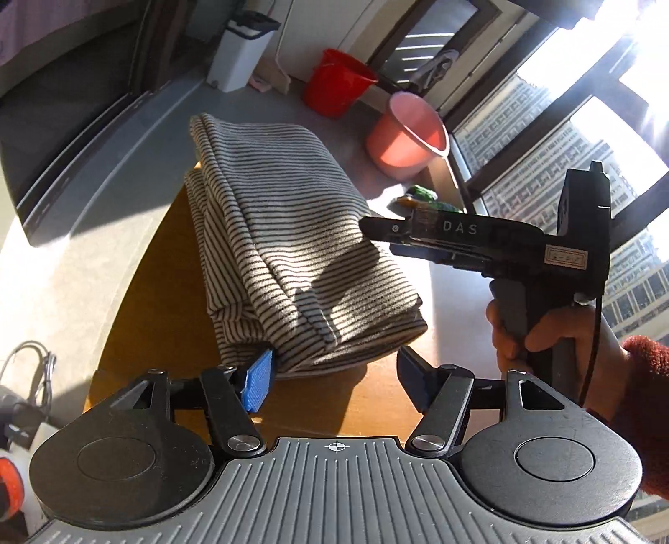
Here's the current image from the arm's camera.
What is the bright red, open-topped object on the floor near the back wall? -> A red bucket
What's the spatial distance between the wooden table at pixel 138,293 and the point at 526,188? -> Looks like 59.1 inches.
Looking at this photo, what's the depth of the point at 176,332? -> Maybe 7.4 inches.
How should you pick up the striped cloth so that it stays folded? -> Grip all of its stacked layers together at one edge and lift slowly, keeping it level.
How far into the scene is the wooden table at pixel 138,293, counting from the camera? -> Estimated at 7.3 inches.
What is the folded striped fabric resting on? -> The folded striped fabric is resting on a wooden table.
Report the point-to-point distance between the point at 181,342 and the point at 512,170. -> It comes to 62.3 inches.
